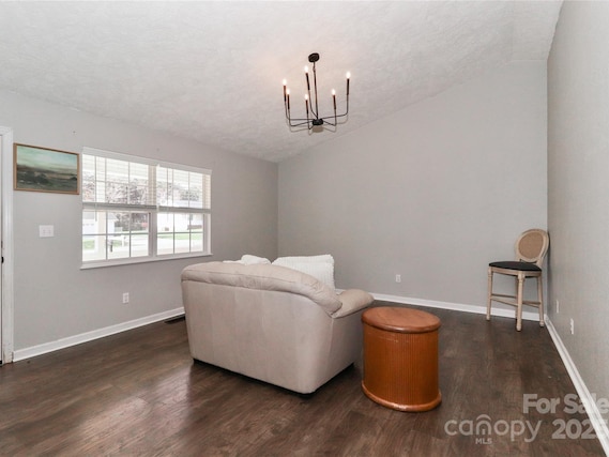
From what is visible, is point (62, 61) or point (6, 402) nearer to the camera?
point (6, 402)

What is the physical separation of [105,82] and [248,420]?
3.14 metres

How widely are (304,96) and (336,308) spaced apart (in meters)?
3.02

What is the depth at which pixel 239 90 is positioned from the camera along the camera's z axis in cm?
380

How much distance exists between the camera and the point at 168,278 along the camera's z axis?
14.2 ft

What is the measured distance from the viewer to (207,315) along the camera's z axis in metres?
2.67

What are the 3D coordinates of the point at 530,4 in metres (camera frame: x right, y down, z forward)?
(2.19, -2.17, 3.35)

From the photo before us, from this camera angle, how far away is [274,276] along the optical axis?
2.27m

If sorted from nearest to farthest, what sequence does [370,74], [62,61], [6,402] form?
[6,402] → [62,61] → [370,74]

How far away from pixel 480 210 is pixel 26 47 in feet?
16.9

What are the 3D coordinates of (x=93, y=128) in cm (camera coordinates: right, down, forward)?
(-223, -105, 346)

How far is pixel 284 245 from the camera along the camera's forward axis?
250 inches

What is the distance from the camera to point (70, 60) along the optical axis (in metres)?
2.72

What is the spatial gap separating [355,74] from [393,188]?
1.92 m

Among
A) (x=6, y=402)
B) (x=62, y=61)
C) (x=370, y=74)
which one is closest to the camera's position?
(x=6, y=402)

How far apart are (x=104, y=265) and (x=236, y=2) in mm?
2890

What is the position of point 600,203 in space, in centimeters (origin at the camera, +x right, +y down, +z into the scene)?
(169, -14, 199)

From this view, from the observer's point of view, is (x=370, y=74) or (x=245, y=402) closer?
(x=245, y=402)

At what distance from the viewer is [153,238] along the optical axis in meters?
4.16

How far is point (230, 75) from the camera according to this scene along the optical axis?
348 cm

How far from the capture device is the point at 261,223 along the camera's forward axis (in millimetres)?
5969

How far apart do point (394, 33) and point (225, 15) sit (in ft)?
5.66

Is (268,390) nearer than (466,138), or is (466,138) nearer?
(268,390)
